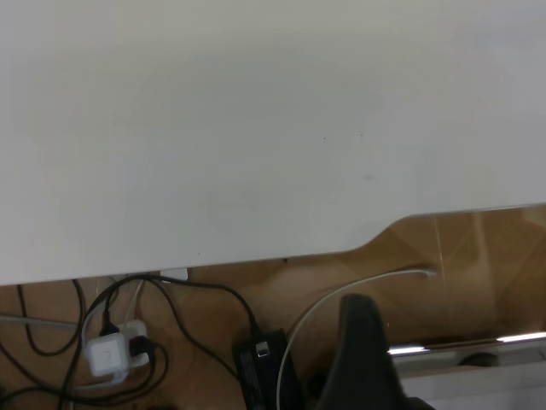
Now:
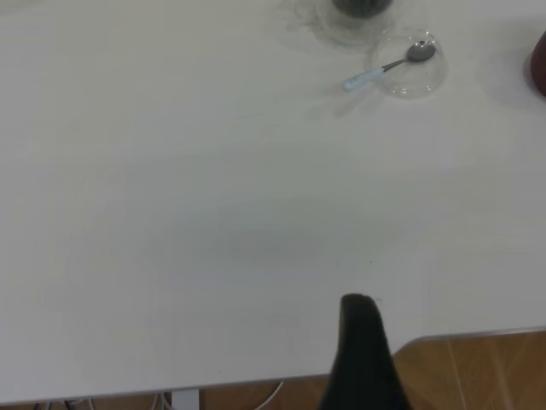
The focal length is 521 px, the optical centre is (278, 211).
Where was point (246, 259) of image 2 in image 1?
[224, 132]
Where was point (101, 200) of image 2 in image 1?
[49, 60]
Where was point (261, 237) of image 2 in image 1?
[239, 107]
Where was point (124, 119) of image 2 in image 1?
out of view
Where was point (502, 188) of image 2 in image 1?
[515, 45]
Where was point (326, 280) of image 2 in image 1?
[311, 156]
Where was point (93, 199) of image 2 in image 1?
[40, 59]
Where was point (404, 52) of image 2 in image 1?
out of view
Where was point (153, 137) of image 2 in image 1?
out of view
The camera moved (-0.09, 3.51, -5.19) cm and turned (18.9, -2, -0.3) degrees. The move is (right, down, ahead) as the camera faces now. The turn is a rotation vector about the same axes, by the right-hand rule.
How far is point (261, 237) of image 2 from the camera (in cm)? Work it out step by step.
Match in image 1: (239, 107)
Lens distortion: small
With the camera's turn undone = (239, 107) rotated by (-18.9, 2, 0.3) degrees = (258, 281)
Parallax in y = 281 - 237 = 44 px
Pixels from centre = 281 - 211 = 70 px
Depth = (focal length * move down - pixels from centre * move ahead) / parallax = (521 * 3.51 - 70 * (-5.19)) / 44 = (1828.71 - (-363.3)) / 44 = 2192.01 / 44 = 49.8 cm
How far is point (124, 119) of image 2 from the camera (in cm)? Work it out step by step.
Match in image 1: out of view, so can't triangulate
Estimated depth: about 56.2 cm
